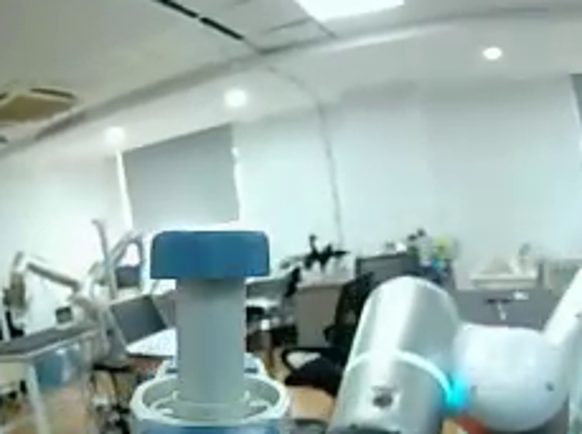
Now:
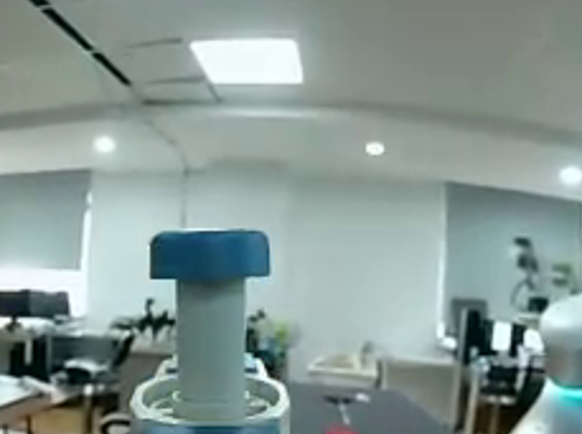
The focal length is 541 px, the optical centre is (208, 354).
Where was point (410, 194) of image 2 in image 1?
[539, 92]
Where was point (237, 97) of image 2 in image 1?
[348, 30]
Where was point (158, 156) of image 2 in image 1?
[290, 99]
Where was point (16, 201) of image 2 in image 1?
[165, 167]
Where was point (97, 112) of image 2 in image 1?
[220, 70]
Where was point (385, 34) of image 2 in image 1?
out of view
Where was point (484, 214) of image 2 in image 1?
out of view
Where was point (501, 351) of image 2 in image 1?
out of view
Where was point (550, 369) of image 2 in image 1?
out of view
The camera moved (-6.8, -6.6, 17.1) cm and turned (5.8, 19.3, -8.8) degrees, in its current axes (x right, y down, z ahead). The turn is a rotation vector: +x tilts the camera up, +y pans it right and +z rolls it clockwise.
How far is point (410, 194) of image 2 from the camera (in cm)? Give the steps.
Match in image 1: (539, 92)
Lens distortion: too large to triangulate
Depth ~ 496.1 cm
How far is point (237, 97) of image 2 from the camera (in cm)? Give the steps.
Match in image 1: (348, 30)
Lens distortion: too large to triangulate
Depth ~ 354.9 cm
